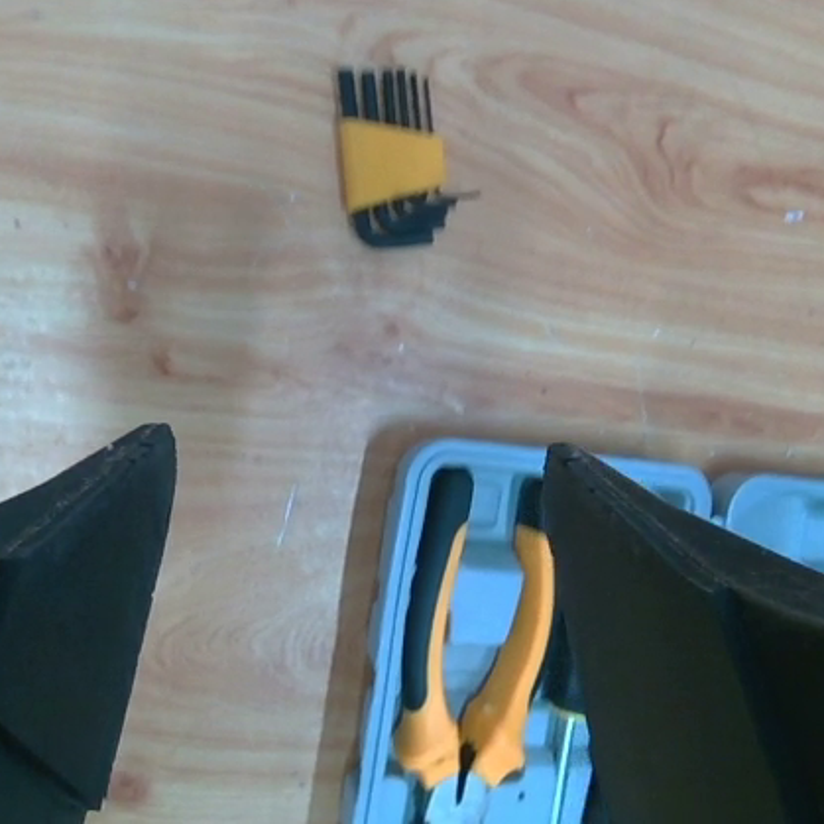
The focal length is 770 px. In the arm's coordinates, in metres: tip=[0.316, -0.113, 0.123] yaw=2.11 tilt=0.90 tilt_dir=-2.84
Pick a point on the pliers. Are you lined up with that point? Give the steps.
Pliers: pixel (459, 760)
Going straight down, the gripper lands at: (266, 411)
Offset right in the image ≈ 0.065 m
Offset up in the image ≈ -0.118 m
Image right, in the arm's axes = (cos(yaw), sin(yaw)) = (cos(2.11), sin(2.11)) = (-0.513, 0.858)
Image up, in the arm's axes = (-sin(yaw), cos(yaw)) = (-0.858, -0.513)
Move = offset right * image right + offset up * image up = 0.065 * (-0.513, 0.858) + (-0.118) * (-0.858, -0.513) = (0.068, 0.116) m
Target = tip + move = (0.316, -0.113) + (0.068, 0.116) = (0.384, 0.003) m
Distance to move = sqrt(0.068^2 + 0.116^2) = 0.134 m
Lined up (within 0.02 m)? 0.134 >= 0.02, so no
